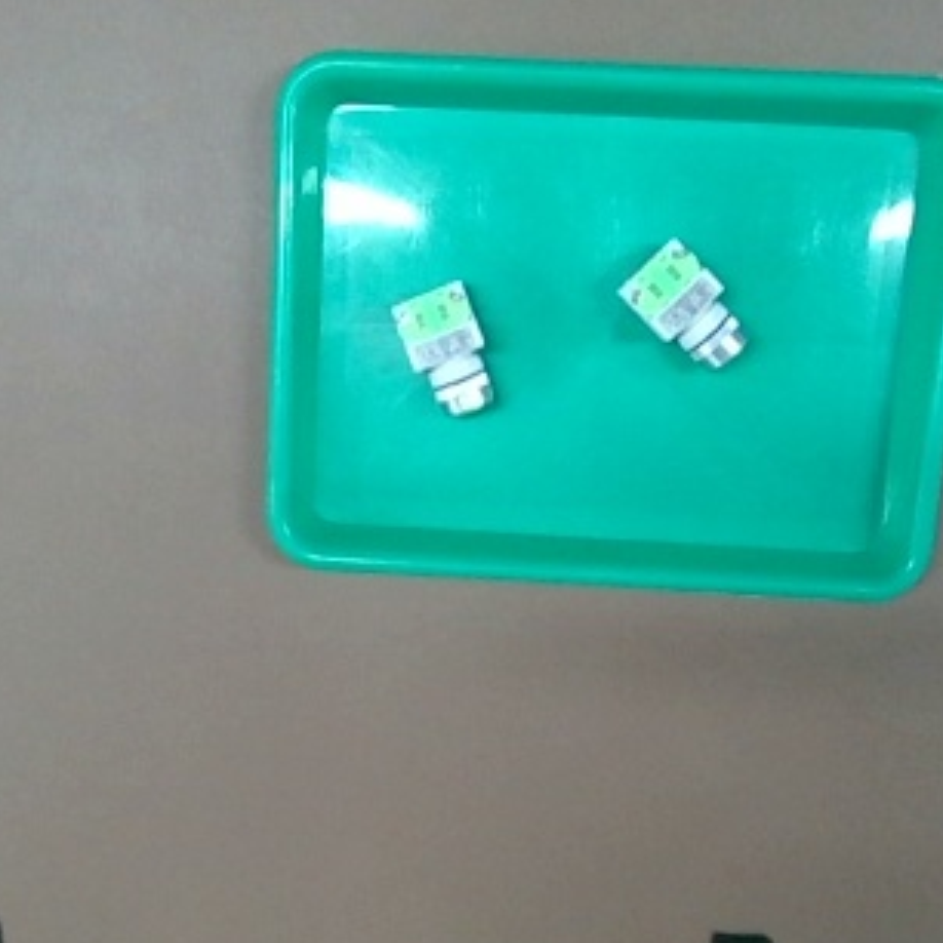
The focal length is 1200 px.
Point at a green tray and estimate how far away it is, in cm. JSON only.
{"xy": [624, 463], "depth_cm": 62.3}
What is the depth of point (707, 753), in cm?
65.5
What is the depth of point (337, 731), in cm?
66.2
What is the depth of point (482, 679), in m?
0.652
